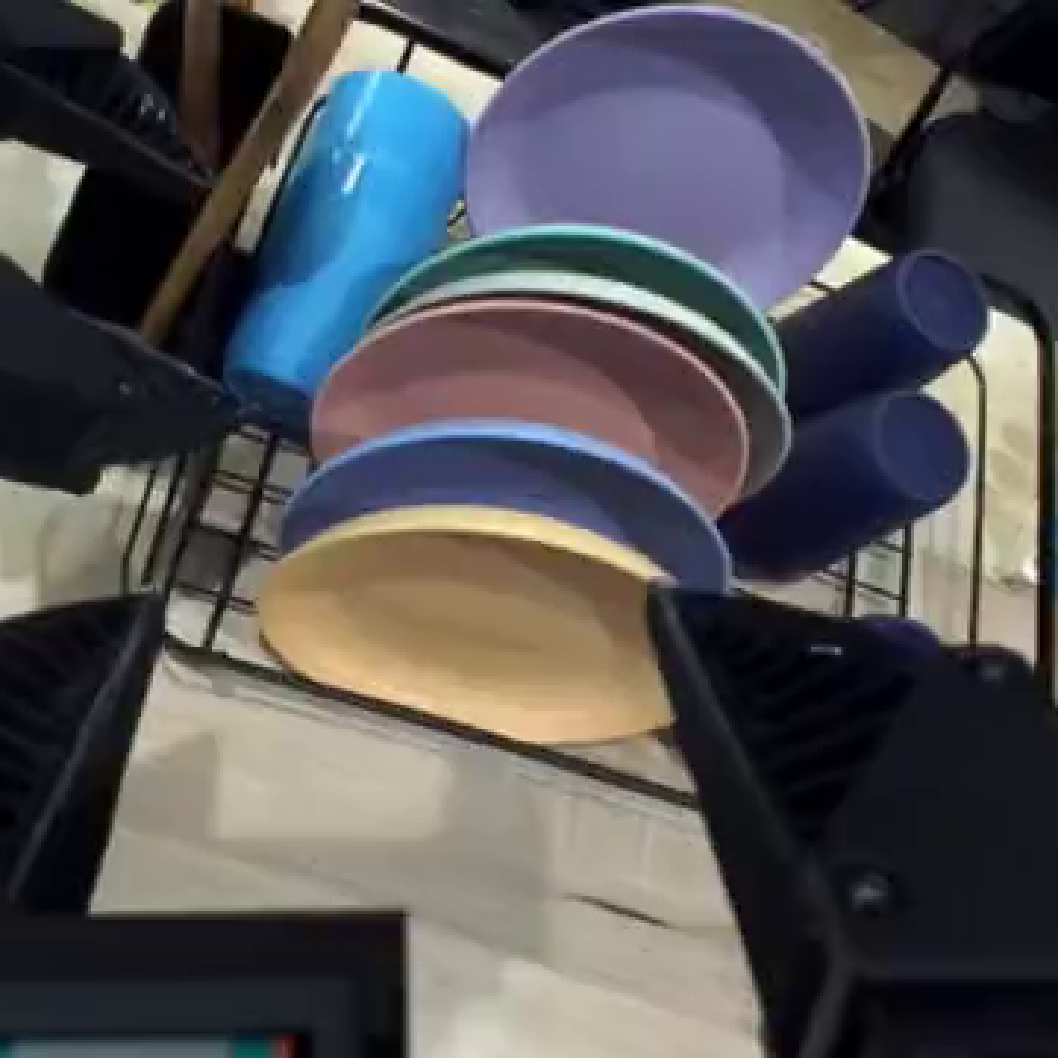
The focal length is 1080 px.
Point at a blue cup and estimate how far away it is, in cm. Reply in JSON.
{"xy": [360, 221], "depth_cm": 44.9}
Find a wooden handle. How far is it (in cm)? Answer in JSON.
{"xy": [171, 298], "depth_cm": 38.4}
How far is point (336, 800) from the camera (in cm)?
46.5
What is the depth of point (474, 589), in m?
0.409
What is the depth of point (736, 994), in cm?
49.2
